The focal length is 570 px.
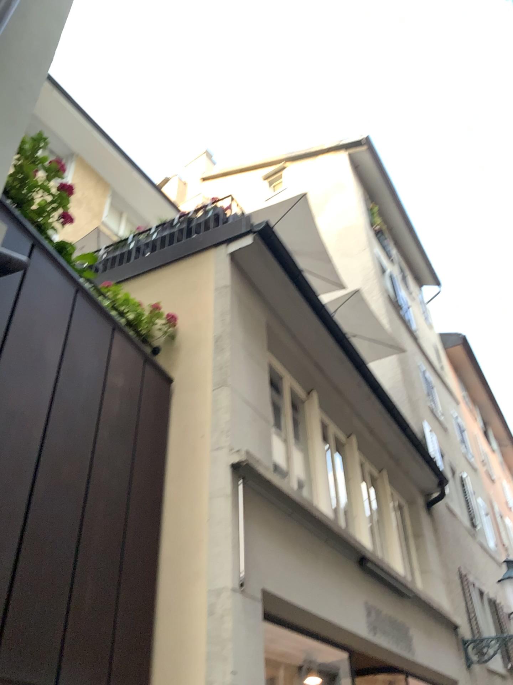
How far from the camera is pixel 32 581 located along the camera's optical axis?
2719 mm

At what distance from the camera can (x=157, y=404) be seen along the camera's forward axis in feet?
14.5

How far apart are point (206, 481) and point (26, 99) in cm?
269

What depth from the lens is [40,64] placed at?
3490 millimetres

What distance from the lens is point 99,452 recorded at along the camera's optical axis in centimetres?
352

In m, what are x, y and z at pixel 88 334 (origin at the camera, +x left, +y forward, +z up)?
(1.10, 3.73, 0.04)

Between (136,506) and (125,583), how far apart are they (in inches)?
19.3

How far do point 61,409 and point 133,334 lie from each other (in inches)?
58.3

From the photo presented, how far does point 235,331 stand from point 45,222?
5.87 ft

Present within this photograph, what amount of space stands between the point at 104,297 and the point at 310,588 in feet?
9.35

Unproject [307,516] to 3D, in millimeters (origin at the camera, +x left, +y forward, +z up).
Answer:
(-423, 4883, -1494)

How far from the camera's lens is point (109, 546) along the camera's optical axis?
3395 millimetres

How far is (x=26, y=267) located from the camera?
3275 mm

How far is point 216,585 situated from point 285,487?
1207 mm

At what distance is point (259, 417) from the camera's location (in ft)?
15.9

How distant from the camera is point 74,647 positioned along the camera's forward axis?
287 centimetres

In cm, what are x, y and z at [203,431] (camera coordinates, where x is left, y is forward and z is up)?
(41, 427, -67)

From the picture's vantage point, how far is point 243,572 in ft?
12.4
